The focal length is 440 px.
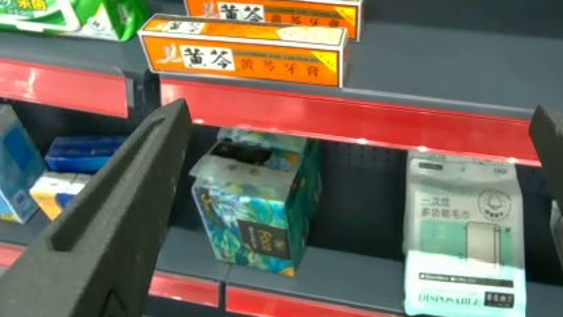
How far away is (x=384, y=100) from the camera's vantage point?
0.377m

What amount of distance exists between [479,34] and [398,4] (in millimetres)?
102

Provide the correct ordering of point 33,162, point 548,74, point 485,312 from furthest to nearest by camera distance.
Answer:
point 33,162 > point 485,312 > point 548,74

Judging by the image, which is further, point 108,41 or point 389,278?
point 389,278

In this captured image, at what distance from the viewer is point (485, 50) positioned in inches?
16.74

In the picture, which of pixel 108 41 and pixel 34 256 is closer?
pixel 34 256

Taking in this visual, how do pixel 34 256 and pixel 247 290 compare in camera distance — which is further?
pixel 247 290

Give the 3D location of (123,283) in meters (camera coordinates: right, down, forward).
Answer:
(-0.032, 0.025, 0.096)

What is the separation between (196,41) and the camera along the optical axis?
1.285 feet

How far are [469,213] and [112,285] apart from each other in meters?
0.651

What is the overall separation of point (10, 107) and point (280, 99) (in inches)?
21.82

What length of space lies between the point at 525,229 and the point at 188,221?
575 mm

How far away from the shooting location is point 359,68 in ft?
1.352

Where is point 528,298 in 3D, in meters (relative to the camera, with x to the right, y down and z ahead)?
(0.373, 0.213, 0.647)

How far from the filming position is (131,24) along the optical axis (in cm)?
46.4

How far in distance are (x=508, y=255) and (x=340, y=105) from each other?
1.335ft

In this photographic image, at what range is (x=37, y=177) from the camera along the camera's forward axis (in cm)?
81.6

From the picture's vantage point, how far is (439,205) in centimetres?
66.9

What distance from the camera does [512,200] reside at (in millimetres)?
660

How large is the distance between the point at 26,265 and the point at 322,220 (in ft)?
2.300

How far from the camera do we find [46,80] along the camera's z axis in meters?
0.452

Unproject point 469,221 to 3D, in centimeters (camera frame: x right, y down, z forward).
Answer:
(28.2, 9.5, 64.9)

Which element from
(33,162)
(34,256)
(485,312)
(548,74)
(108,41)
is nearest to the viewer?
(34,256)
